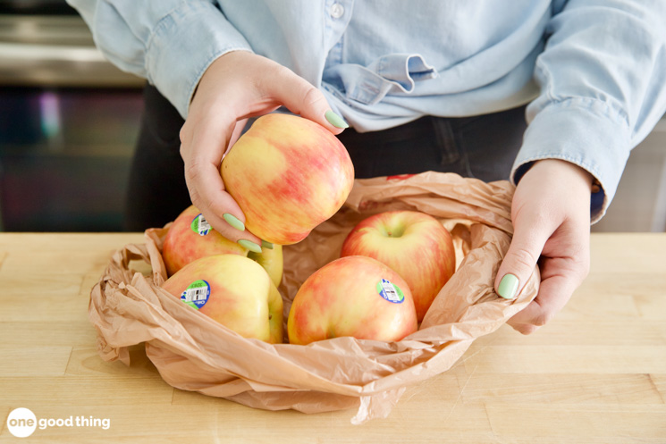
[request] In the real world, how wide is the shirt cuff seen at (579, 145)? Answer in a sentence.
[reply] Measured across, the shirt cuff seen at (579, 145) comes to 0.083 m.
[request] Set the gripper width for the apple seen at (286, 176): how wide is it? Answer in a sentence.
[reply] From the image, the width of the apple seen at (286, 176) is estimated at 0.080 m.
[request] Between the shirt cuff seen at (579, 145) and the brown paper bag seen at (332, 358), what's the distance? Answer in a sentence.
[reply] A string stretched from the shirt cuff seen at (579, 145) to the brown paper bag seen at (332, 358) would measure 0.238 m.
